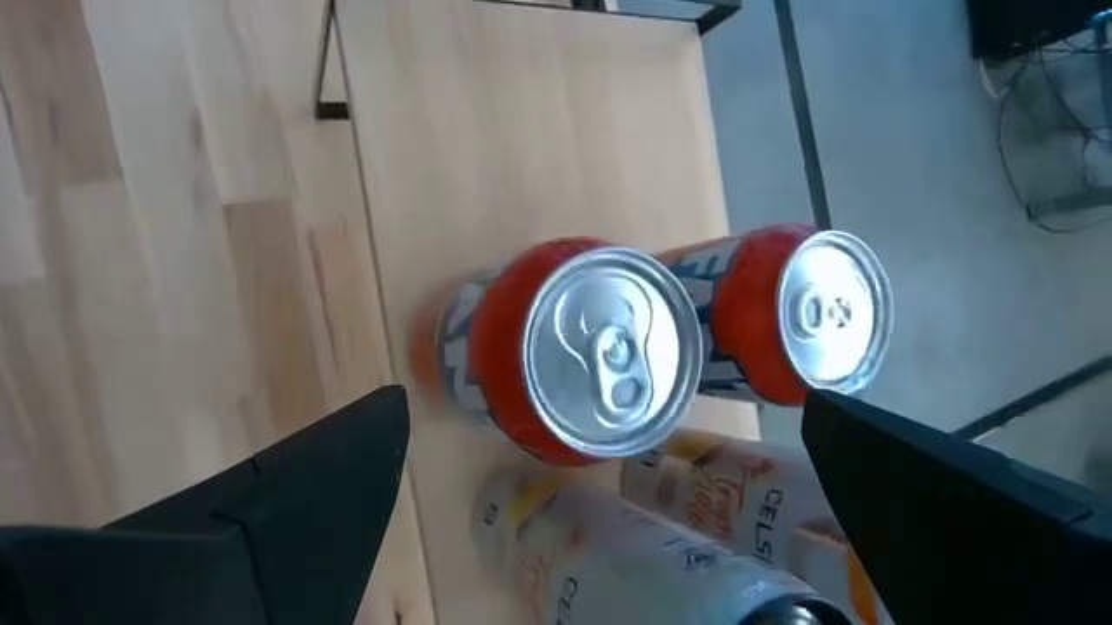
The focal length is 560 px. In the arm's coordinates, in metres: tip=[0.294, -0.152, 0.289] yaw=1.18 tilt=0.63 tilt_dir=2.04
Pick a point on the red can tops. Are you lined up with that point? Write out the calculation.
Red can tops: pixel (598, 355)
Where the gripper would land, going straight down: (554, 401)
Error right in the image ≈ 0.013 m
Error up in the image ≈ 0.012 m
Image right, in the arm's axes = (cos(yaw), sin(yaw)) = (cos(1.18), sin(1.18)) = (0.381, 0.925)
Image up, in the arm's axes = (-sin(yaw), cos(yaw)) = (-0.925, 0.381)
Move = error right × image right + error up × image up = 0.013 × (0.381, 0.925) + 0.012 × (-0.925, 0.381) = (-0.006, 0.017) m
New position = tip + move = (0.294, -0.152) + (-0.006, 0.017) = (0.288, -0.135) m
Distance to move = √((-0.006)² + 0.017²) = 0.018 m
Lined up (within 0.02 m)? 0.018 < 0.02, so yes
